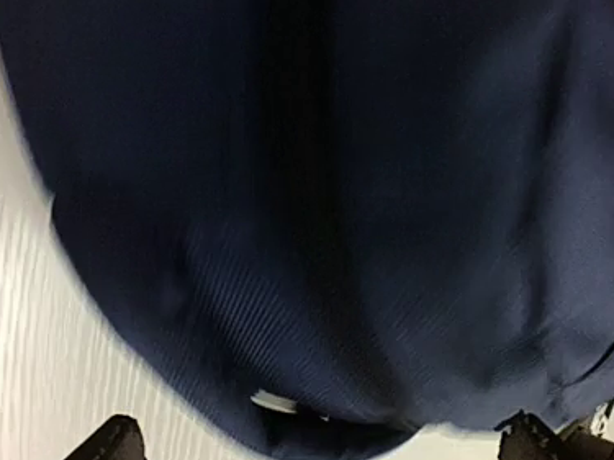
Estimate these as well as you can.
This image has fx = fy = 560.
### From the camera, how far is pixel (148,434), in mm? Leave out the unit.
196

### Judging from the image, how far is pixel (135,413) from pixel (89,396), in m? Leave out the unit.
0.02

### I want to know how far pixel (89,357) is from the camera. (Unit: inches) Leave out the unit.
7

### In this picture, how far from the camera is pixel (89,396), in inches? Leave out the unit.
7

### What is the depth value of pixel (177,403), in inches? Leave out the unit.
8

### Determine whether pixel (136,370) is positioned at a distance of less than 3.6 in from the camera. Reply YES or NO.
NO

